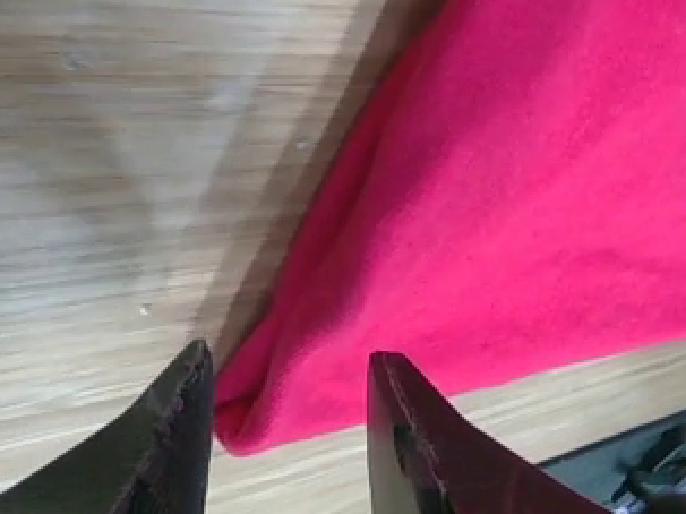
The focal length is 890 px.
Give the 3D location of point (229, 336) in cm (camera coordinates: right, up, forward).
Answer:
(-2.3, -1.6, 18.2)

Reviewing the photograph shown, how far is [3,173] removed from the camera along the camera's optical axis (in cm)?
12.0

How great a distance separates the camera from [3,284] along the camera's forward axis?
137 mm

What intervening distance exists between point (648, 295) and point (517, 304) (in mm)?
55

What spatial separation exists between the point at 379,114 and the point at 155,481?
78mm

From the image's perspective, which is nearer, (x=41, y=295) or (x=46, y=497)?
(x=46, y=497)

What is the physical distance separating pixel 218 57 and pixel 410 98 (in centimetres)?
3.2

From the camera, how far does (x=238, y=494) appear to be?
0.252 metres

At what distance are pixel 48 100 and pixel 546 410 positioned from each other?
263mm

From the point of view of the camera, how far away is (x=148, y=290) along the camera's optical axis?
0.157m

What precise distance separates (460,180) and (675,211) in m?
0.082

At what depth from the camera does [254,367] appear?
0.586 feet

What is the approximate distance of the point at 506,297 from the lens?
0.199m

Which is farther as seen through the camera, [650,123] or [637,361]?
[637,361]

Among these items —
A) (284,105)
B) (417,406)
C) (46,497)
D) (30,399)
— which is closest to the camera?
(46,497)

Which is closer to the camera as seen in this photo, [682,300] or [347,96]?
[347,96]

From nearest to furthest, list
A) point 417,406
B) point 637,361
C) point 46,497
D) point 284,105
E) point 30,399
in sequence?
point 46,497
point 417,406
point 284,105
point 30,399
point 637,361

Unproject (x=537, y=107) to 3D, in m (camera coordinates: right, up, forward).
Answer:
(0.031, 0.024, 0.144)

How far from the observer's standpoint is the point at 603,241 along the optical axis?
0.667 feet

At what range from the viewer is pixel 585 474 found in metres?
0.444

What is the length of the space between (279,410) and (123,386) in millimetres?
32

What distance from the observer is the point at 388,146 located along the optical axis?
0.145 meters

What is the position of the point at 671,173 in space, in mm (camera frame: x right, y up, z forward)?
(69, 18, 190)
